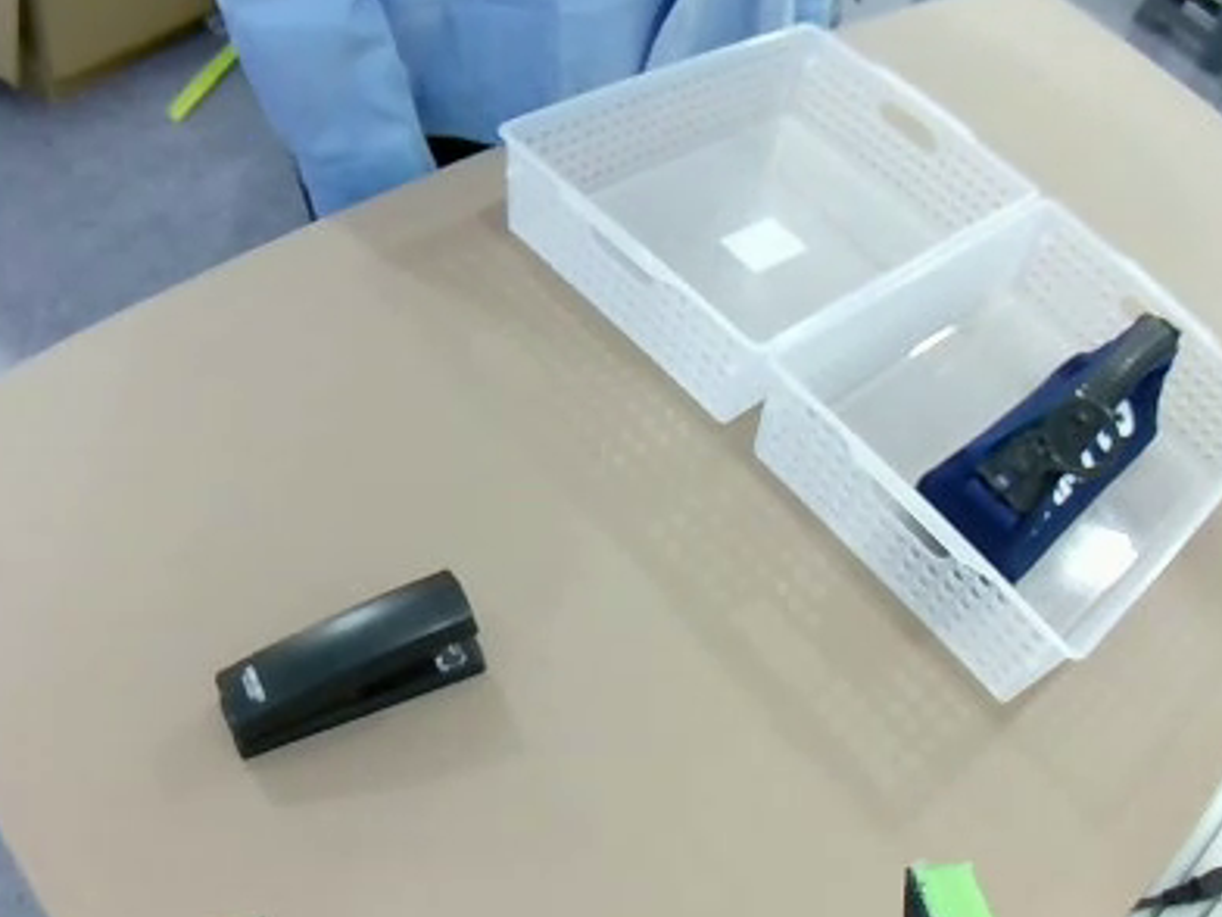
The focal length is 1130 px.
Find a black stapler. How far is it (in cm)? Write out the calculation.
Location: (394, 647)
Endpoints: (221, 710), (473, 617)
Apparent size = √((473 - 221)² + (710 - 617)²) = 269 px
Physical size ≈ 11.5 cm
Distance = focal length × physical size / apparent size = 1130 × 11.5 / 269 = 48.3 cm
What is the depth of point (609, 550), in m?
0.568
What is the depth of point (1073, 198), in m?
0.782
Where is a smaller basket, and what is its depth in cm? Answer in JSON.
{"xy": [927, 357], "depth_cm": 66.2}
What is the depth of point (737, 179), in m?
0.728
